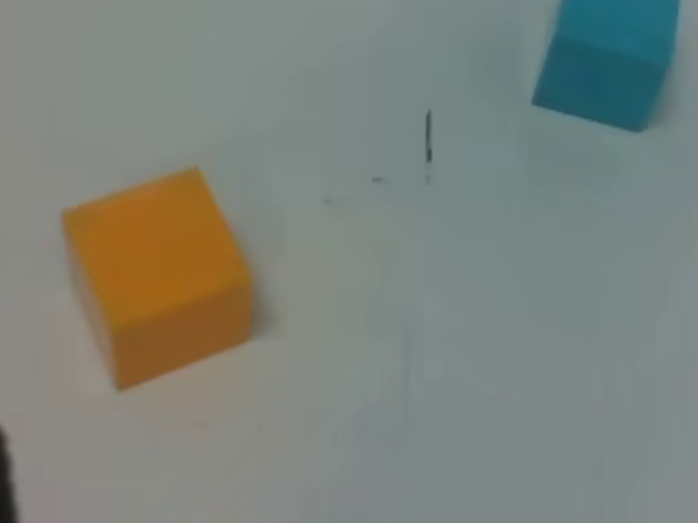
**Question:** Do I correct left or right to get aligned with the loose sky-blue cube at (608, 39)?
1: left 2: right
**Answer:** 2

**Question:** If the hand keeps moving straight where it points, how far until the fingertips are level with the loose sky-blue cube at (608, 39)?
1: 91.5 cm 2: 156.0 cm 3: 31.5 cm 4: 53.7 cm
**Answer:** 3

